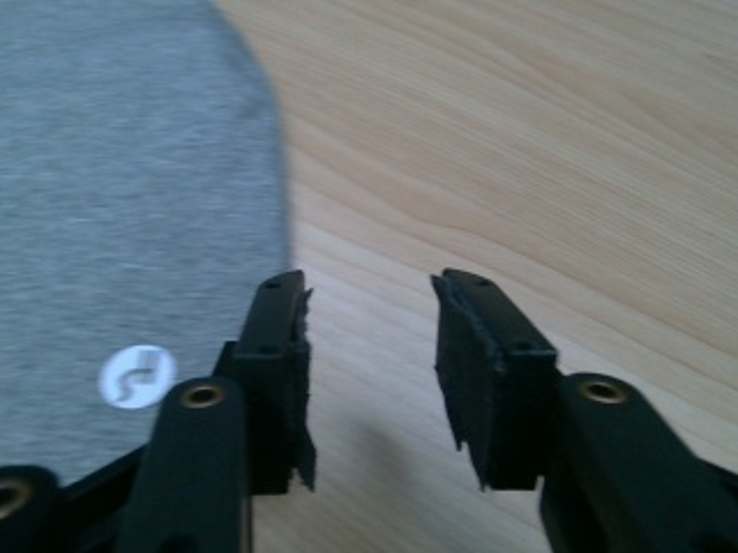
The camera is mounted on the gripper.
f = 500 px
Distance between the surface at 510,517 and the surface at 181,153 please
Reply in plain English. -> Somewhere around 15.0 centimeters.
So how much further back is the surface at 407,67 than the surface at 137,404, then? Reply in plain English. -> About 8.5 centimeters further away.
Depth of the surface at 367,44 from the viewer? Reply in plain English. -> Around 21.5 centimeters.
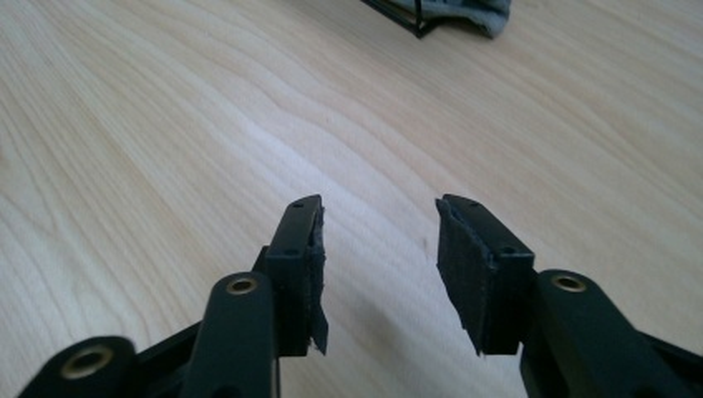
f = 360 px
Distance between the surface at 83,259 and the surface at 320,171 please
Reply in plain English. -> Somewhere around 9.8 centimeters.
Depth of the surface at 98,281 from the viewer? Reply in plain English. -> Around 13.3 centimeters.
